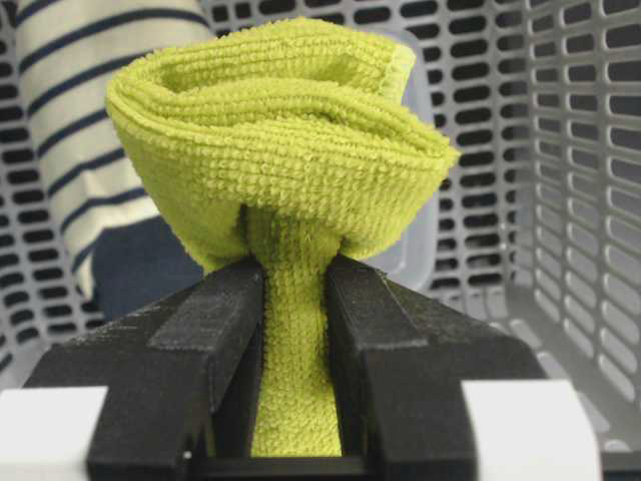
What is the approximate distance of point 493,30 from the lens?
38.2 centimetres

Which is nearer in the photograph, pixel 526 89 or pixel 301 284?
pixel 301 284

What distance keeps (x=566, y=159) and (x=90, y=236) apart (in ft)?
0.846

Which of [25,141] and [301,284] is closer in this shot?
[301,284]

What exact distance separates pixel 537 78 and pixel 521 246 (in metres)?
0.112

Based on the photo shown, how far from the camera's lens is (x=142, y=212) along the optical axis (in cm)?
30.9

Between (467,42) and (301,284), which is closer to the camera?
(301,284)

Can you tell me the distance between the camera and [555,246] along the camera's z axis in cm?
41.4

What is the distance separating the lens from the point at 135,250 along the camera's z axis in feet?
1.055

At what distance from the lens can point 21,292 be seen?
0.432m

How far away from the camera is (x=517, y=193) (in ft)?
1.394

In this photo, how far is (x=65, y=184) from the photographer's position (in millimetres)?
310

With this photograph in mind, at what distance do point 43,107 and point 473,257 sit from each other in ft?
0.955

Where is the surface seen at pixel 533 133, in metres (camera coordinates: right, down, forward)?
(0.137, -0.063, 0.390)

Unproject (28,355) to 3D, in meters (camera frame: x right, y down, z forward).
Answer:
(-0.194, 0.082, 0.439)

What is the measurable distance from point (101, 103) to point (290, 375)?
198 millimetres

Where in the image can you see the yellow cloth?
[275, 150]

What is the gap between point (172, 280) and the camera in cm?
32.6

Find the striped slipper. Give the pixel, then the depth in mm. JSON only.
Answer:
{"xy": [85, 131], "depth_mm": 299}
